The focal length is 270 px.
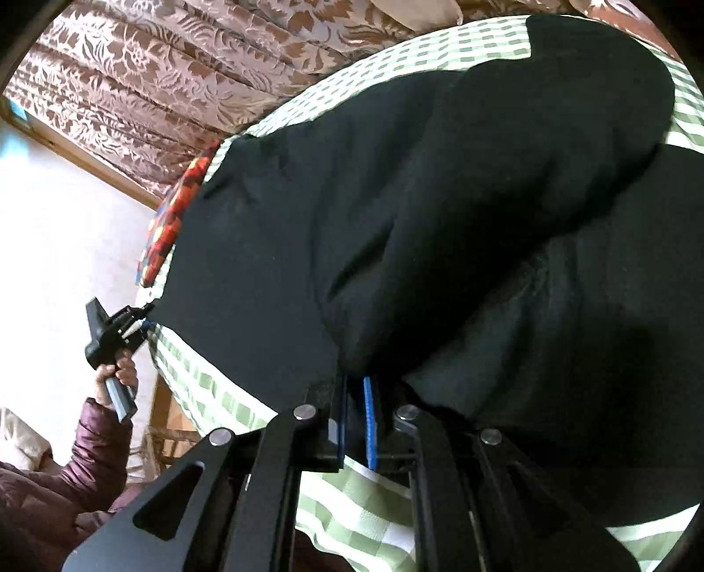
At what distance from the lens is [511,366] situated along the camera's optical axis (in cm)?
8.1

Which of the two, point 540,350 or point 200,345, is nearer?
point 540,350

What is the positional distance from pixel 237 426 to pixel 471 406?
156 mm

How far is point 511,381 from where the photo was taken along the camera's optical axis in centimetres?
7.9

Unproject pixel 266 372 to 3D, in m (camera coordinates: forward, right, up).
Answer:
(0.161, -0.054, -0.049)

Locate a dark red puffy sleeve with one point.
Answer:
(88, 440)

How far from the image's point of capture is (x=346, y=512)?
0.10 meters

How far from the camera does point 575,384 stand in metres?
0.06

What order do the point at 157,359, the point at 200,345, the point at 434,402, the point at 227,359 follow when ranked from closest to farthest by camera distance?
the point at 434,402
the point at 227,359
the point at 200,345
the point at 157,359

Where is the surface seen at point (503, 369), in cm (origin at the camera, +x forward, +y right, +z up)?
(8.2, 5.4, -2.7)

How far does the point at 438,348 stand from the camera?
0.10 metres

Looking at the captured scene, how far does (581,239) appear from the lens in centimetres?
7.6

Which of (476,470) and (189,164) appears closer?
(476,470)

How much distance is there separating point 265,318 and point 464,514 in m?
0.16

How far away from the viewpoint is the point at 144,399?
4.586ft

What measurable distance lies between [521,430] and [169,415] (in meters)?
2.16

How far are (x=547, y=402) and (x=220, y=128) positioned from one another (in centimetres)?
77.8

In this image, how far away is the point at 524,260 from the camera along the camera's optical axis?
9.3cm

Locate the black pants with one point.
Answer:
(352, 211)
